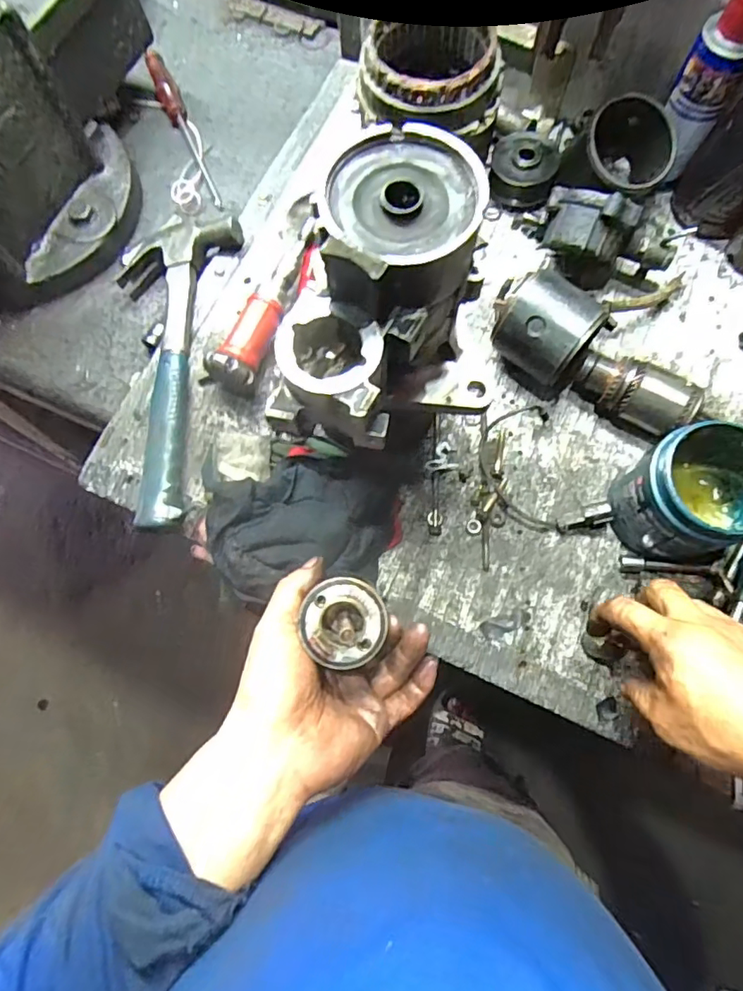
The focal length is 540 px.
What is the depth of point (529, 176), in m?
0.535
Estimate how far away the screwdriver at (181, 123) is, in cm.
63.2
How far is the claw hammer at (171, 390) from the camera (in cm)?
51.8
